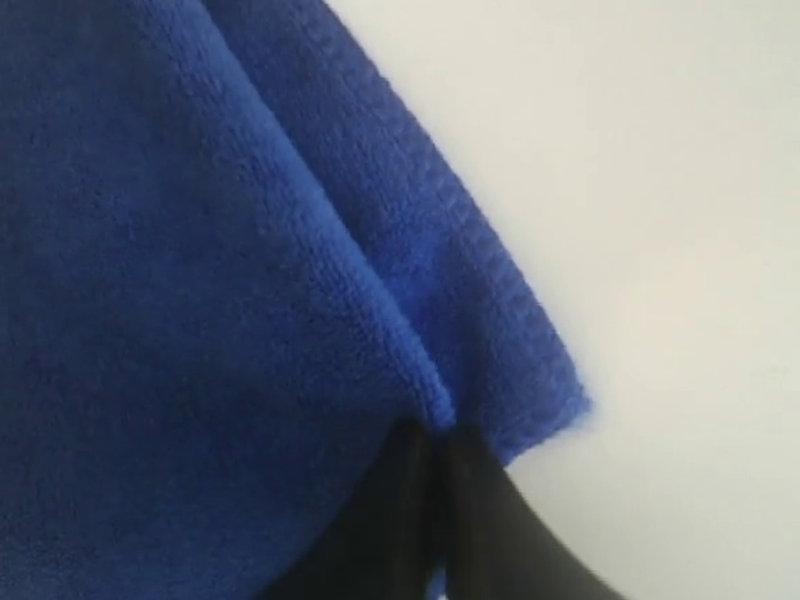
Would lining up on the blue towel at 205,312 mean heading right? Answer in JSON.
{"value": false}
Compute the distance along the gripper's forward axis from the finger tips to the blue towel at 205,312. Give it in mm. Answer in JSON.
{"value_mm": 17}
